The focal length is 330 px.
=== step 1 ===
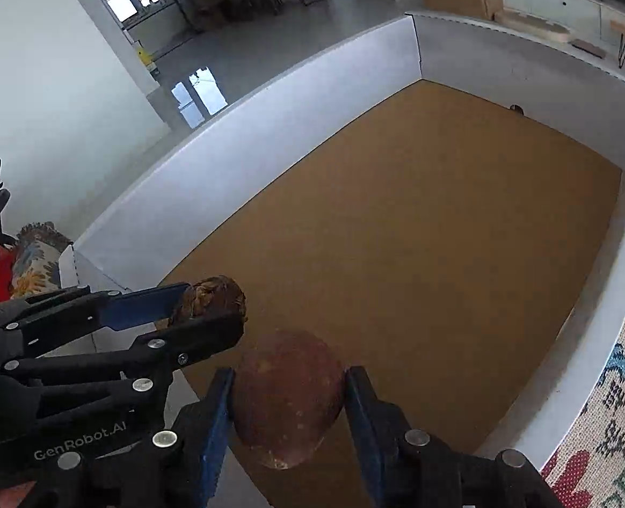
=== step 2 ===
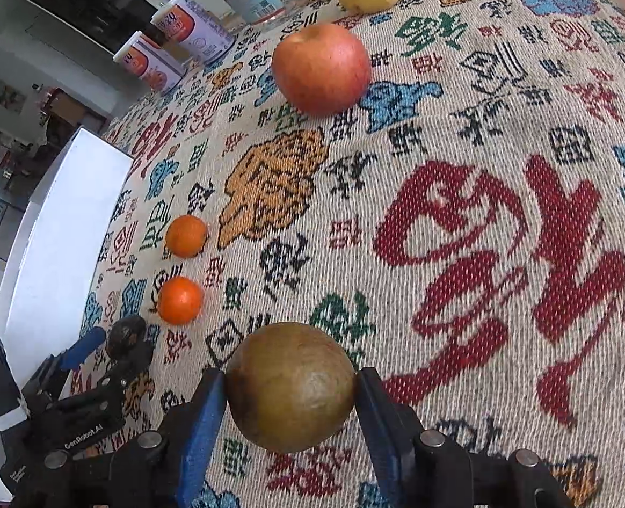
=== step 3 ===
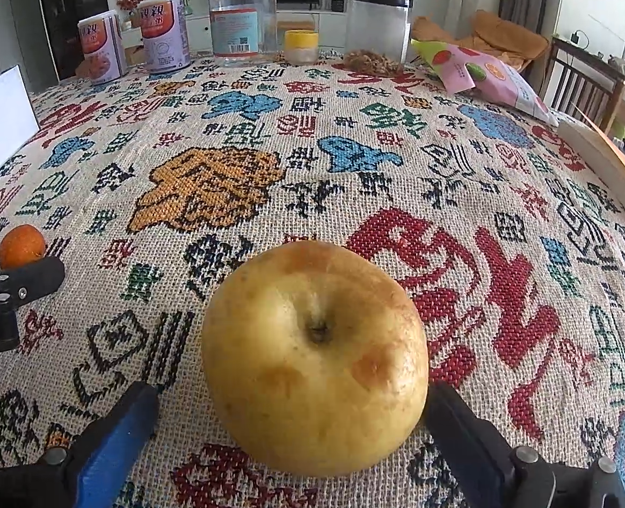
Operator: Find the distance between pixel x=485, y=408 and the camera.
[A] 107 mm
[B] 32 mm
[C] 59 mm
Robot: [A]
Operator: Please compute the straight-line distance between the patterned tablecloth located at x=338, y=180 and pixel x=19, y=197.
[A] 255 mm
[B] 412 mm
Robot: [A]
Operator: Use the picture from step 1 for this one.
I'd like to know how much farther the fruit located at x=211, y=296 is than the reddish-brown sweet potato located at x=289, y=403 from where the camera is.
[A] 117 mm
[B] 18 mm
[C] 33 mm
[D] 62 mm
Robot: [D]
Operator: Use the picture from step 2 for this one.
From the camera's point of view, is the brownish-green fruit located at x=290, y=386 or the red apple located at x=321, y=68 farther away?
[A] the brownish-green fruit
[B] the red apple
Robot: [B]
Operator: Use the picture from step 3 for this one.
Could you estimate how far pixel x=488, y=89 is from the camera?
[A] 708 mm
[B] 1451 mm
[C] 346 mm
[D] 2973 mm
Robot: [C]
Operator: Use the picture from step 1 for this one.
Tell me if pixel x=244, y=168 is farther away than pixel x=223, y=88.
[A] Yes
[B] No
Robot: [B]
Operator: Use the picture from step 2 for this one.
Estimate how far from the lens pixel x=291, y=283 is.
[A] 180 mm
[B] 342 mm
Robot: [A]
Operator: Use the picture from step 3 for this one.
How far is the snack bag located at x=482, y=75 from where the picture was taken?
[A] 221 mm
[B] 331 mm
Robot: [B]
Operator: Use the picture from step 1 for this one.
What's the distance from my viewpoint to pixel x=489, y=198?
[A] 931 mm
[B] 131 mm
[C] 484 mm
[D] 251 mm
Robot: [D]
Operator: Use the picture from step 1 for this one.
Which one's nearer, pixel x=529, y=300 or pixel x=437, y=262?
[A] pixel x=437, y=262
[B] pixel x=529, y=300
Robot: [B]
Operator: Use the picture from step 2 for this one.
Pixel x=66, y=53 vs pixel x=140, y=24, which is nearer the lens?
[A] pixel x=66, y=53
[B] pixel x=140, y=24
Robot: [B]
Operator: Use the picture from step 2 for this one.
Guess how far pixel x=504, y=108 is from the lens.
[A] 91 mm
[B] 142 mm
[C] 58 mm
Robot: [B]
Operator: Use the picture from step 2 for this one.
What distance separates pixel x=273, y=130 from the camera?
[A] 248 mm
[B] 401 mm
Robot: [A]
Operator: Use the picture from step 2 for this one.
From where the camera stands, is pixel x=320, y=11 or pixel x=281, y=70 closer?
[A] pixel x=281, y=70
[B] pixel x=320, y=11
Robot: [A]
